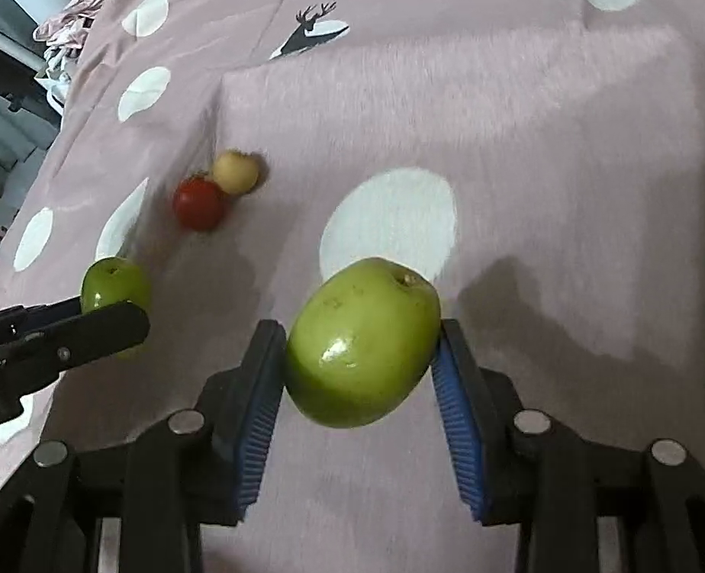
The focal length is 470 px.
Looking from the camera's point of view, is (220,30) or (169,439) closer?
(169,439)

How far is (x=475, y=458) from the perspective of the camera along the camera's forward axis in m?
0.078

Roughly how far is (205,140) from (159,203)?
2.01 inches

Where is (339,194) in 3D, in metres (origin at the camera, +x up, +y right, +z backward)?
(0.046, -0.006, -0.234)

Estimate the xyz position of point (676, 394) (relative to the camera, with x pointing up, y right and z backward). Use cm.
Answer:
(-3.6, 9.3, -11.1)

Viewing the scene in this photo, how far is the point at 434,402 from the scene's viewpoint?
0.169 m

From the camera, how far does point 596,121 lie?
16.6cm

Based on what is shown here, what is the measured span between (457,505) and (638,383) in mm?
72

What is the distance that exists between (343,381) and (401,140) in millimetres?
155

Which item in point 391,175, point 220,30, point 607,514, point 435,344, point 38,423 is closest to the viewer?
point 607,514

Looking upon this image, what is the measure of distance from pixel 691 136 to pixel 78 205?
0.441 m

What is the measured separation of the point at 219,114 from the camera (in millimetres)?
283

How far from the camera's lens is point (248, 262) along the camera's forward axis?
24.5 cm

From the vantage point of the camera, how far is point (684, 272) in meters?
0.114

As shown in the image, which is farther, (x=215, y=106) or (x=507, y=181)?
(x=215, y=106)

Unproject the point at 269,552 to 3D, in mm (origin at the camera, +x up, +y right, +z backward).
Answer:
(-112, -34, -171)

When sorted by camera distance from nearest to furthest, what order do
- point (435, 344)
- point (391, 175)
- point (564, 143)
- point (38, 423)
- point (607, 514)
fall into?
point (607, 514)
point (435, 344)
point (564, 143)
point (391, 175)
point (38, 423)

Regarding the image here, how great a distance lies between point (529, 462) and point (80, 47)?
784 millimetres

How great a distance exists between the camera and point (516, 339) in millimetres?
161

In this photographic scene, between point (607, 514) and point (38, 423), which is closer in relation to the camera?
point (607, 514)

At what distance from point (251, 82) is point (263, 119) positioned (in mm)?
29

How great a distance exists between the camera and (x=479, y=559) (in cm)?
13.0

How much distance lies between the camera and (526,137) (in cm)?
18.9
